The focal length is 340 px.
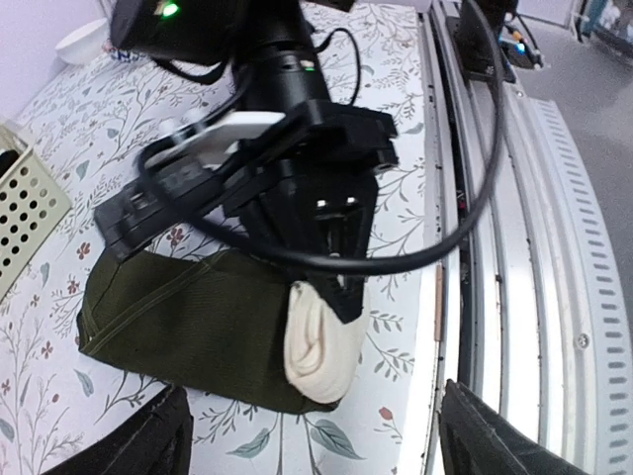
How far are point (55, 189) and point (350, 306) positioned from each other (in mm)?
287

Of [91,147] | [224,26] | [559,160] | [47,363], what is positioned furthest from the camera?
[91,147]

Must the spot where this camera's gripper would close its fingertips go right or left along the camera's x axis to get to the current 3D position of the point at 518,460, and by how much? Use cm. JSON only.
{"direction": "right", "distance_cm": 4.3}

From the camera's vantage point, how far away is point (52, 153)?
34.5 centimetres

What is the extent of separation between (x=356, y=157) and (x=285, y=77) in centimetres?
5.8

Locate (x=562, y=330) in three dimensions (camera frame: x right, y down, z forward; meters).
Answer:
(0.166, 0.065, 0.177)

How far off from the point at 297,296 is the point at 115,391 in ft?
0.480

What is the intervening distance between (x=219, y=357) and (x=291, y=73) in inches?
6.48

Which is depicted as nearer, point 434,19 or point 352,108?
point 352,108

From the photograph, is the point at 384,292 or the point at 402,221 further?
the point at 402,221

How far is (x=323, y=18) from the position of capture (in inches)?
18.31

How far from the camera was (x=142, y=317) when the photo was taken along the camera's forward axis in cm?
19.7

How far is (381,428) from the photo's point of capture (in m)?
0.163

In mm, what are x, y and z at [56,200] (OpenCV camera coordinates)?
(-247, -32, 259)

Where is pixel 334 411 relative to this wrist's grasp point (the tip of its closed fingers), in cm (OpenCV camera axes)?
(1.1, 4.8, 7.8)

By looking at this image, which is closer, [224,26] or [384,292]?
[224,26]

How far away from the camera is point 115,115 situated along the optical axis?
0.367m

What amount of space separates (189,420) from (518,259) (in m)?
0.225

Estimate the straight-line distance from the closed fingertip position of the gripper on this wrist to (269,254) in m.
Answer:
0.049

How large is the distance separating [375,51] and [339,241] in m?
0.312

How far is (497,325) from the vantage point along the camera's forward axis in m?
0.189

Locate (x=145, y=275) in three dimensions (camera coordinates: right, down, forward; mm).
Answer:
(-117, 29, 214)

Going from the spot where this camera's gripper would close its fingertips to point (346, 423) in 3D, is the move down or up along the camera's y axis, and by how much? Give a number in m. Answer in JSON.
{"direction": "down", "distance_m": 0.054}

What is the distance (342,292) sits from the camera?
17.2cm

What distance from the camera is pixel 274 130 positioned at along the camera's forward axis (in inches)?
5.84

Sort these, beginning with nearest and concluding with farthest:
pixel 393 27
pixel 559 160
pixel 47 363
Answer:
pixel 47 363, pixel 559 160, pixel 393 27

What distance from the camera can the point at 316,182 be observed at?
0.529 feet
